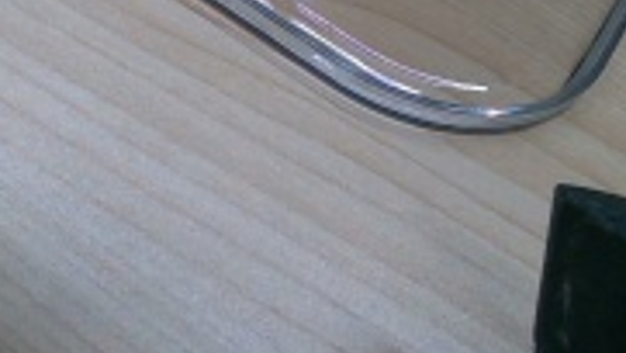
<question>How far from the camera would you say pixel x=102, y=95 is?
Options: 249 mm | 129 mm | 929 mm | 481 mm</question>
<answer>129 mm</answer>
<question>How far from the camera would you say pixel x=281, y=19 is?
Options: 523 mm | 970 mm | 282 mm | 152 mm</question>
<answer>152 mm</answer>
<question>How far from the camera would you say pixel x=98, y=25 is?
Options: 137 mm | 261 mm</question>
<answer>137 mm</answer>
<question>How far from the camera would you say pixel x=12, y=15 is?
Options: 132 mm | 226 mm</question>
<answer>132 mm</answer>
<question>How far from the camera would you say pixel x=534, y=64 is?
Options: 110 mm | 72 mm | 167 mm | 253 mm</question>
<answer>167 mm</answer>
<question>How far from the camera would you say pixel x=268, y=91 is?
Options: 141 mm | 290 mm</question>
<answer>141 mm</answer>
